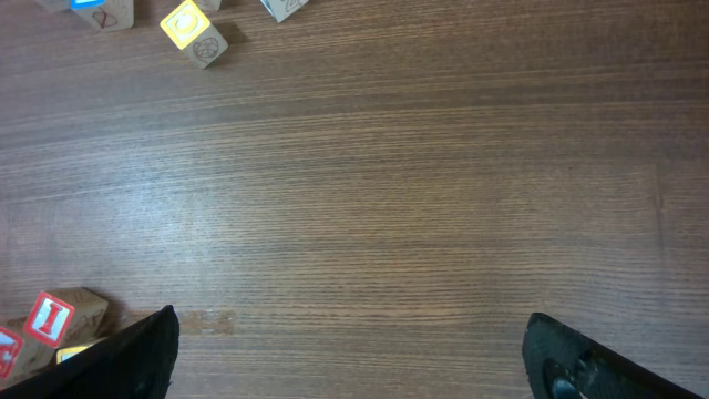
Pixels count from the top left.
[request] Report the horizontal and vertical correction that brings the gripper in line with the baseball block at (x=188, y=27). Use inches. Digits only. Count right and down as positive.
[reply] [-4.7, -3.0]
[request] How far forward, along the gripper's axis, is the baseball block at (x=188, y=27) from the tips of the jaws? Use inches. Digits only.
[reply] 8.4
